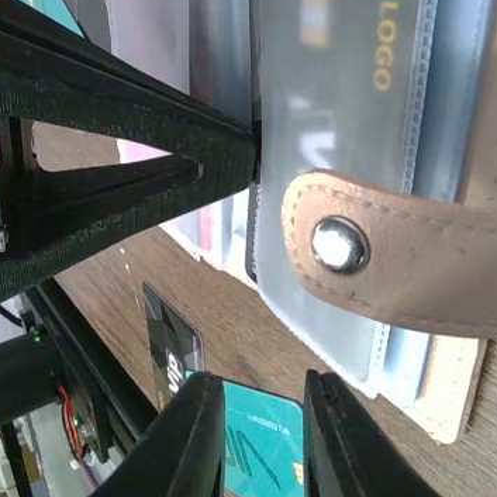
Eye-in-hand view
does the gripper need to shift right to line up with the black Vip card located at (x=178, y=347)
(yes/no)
No
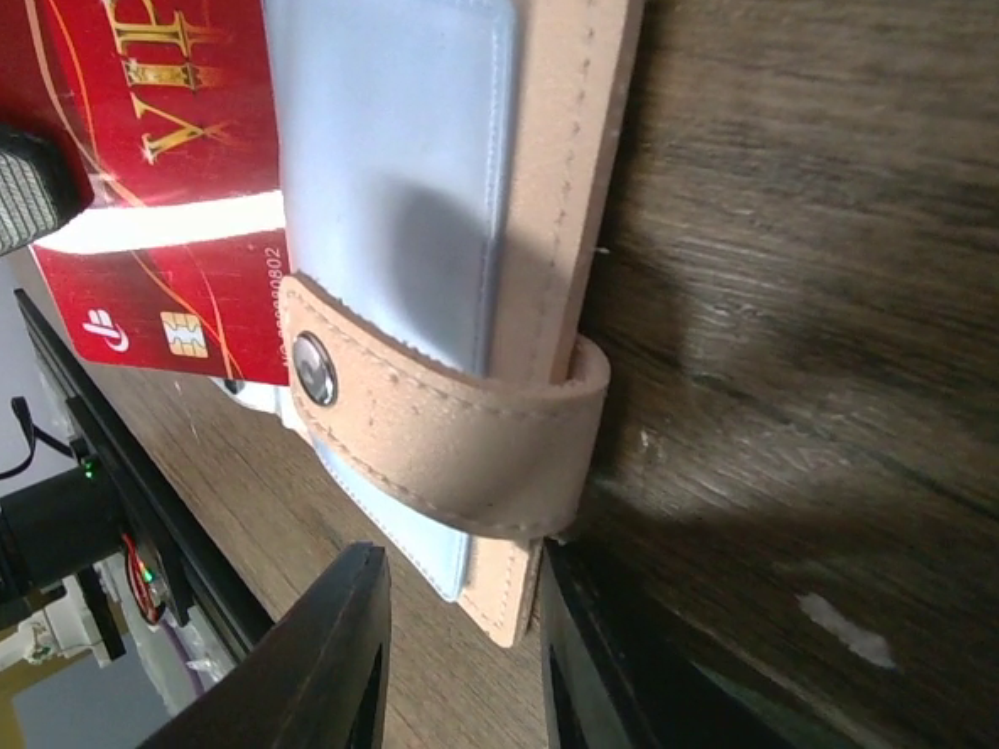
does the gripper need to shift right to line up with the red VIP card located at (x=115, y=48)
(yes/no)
No
